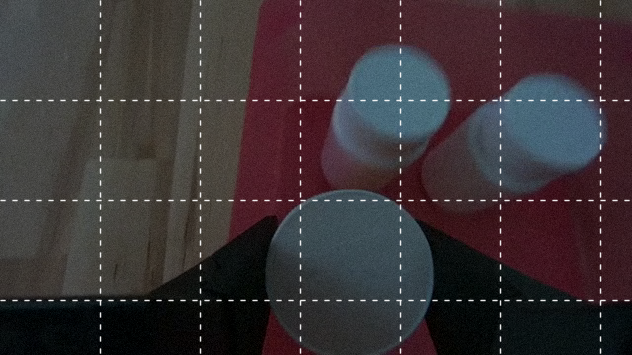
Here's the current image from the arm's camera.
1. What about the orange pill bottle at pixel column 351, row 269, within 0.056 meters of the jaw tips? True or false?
True.
